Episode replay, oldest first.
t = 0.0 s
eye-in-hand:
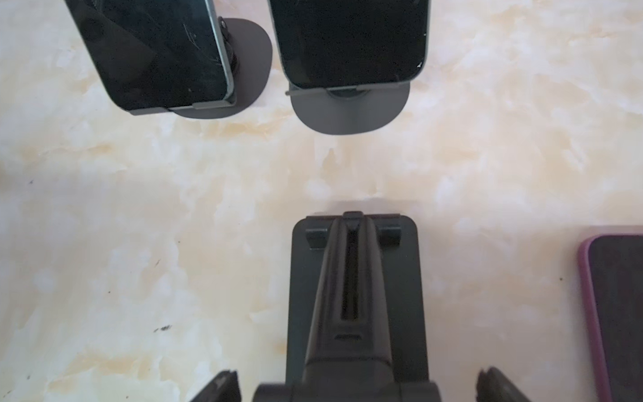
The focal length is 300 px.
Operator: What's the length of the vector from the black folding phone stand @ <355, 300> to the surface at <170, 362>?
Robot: Roughly 0.126 m in a straight line.
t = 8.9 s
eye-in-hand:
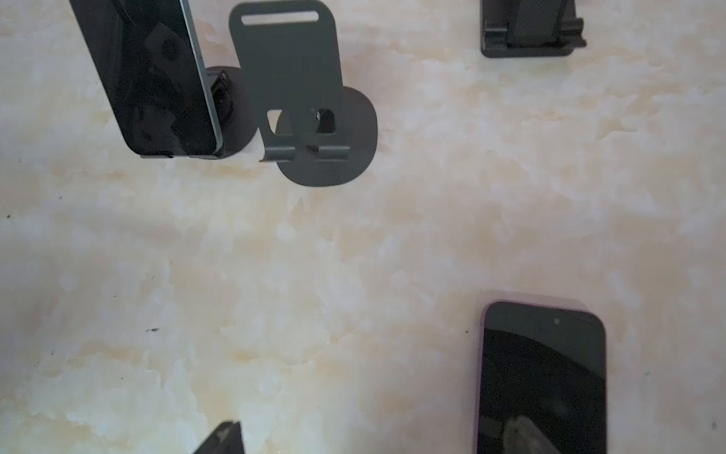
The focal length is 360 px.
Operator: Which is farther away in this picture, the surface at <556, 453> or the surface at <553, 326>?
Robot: My answer is the surface at <553, 326>.
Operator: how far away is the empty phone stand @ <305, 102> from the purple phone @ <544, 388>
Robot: Somewhere around 0.208 m.
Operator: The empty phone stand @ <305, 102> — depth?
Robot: Somewhere near 0.209 m.
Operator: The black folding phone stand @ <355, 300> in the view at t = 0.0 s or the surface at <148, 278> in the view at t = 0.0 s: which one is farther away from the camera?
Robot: The surface at <148, 278> in the view at t = 0.0 s is the farther one.
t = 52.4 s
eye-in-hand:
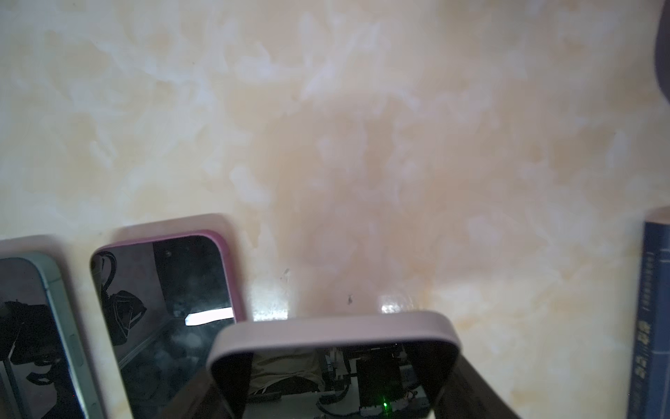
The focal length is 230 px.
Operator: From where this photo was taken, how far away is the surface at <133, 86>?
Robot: About 0.120 m from the camera.
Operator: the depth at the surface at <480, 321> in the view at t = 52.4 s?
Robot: It's 0.137 m away.
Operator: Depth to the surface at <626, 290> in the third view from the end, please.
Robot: The camera is 0.128 m from the surface at <626, 290> in the third view from the end.
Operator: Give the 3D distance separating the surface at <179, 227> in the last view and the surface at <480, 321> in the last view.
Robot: It comes to 0.179 m.
